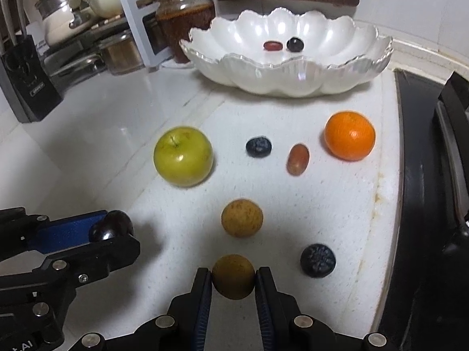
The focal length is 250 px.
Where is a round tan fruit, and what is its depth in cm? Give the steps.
Pixel: (241, 218)
Edges: (227, 233), (256, 204)
Span in pixels = √((256 - 227)² + (233 - 204)²) = 41 px
Physical span ≈ 2.7 cm
Depth = focal length × physical span / span in pixels = 250 × 2.7 / 41 = 16.5 cm
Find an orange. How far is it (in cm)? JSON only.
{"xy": [349, 135], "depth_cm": 17.9}
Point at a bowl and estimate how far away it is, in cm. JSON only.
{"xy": [342, 55], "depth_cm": 30.7}
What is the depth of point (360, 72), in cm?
19.6
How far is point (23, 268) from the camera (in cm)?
18.7
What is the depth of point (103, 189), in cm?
23.0
